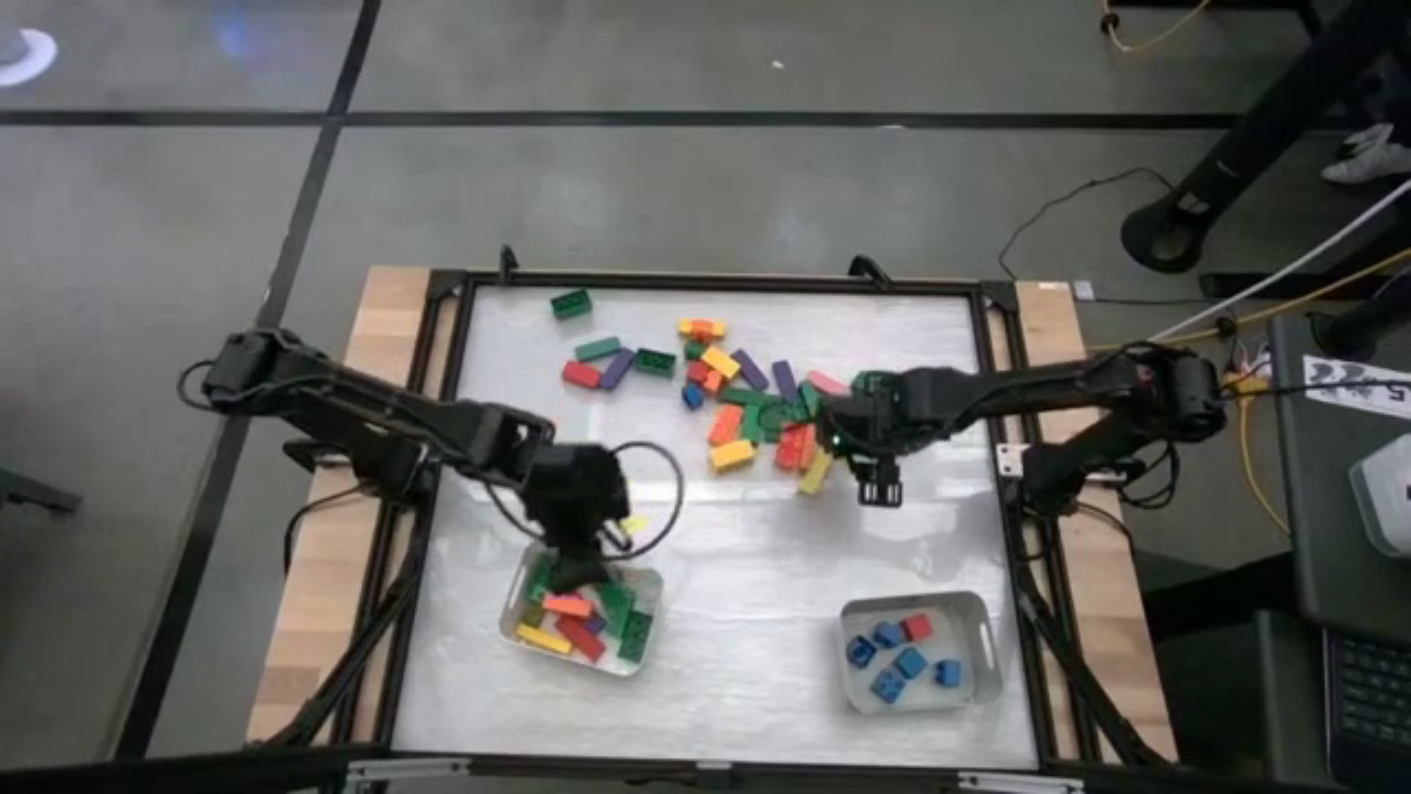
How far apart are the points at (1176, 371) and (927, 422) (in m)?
0.242
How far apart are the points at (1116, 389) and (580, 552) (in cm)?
56.4
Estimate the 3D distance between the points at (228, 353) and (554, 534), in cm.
37.5
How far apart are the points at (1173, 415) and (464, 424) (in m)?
0.688
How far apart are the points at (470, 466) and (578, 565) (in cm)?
15.7
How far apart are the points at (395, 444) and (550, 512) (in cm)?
27.0
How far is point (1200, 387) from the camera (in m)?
0.677
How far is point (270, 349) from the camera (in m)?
0.706
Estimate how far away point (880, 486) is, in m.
0.911
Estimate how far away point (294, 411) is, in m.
0.756
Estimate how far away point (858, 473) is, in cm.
94.5
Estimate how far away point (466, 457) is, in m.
0.692
